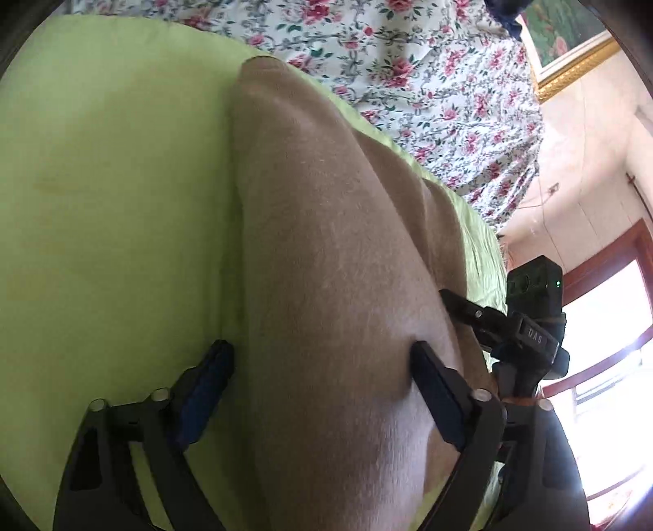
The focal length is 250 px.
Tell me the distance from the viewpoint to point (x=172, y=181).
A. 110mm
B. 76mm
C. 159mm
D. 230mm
A
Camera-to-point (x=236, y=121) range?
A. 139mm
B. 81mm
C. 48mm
A
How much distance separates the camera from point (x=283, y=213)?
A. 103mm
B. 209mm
A
